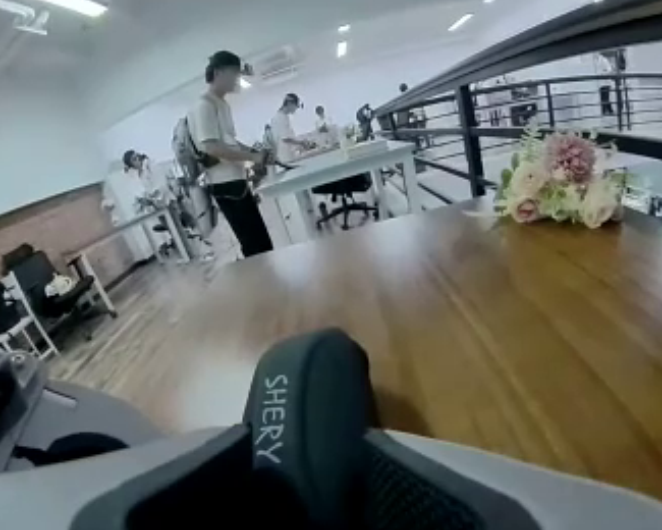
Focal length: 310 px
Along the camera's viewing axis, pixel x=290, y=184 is 1.440 metres out.
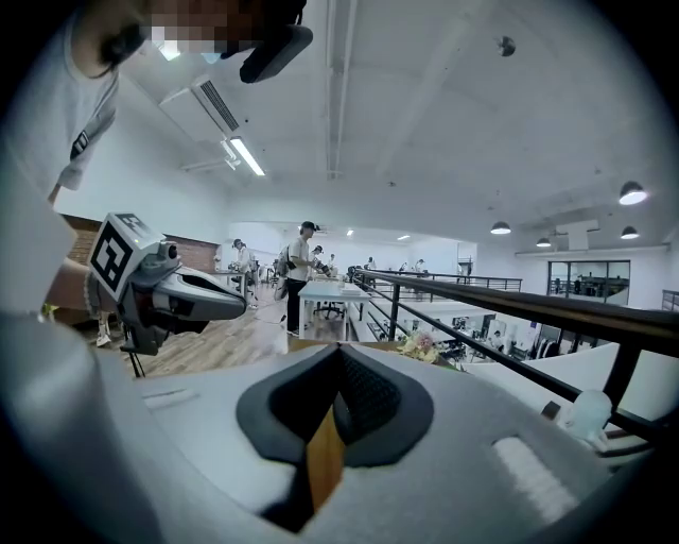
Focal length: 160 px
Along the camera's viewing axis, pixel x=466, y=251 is 4.378 metres out.
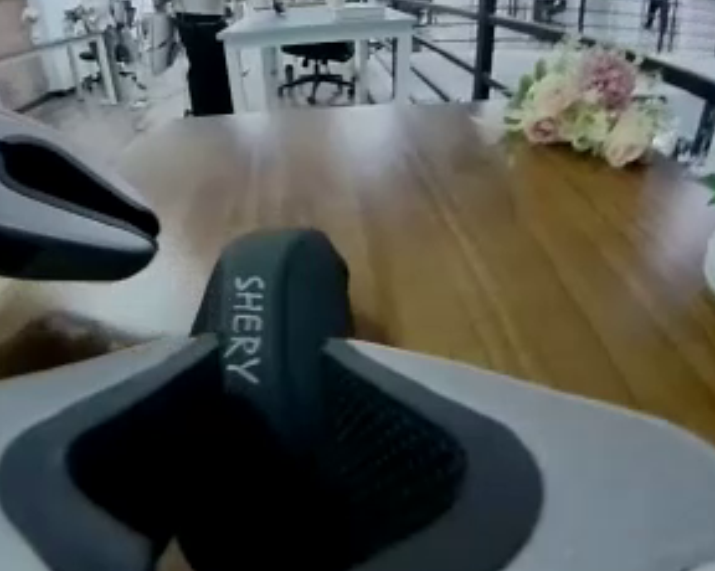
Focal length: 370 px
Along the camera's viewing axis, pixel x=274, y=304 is 0.140 metres out.
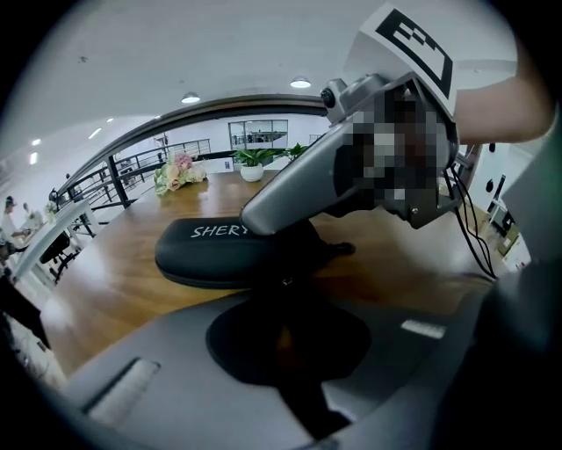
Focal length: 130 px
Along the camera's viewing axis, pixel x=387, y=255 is 0.143 metres out.
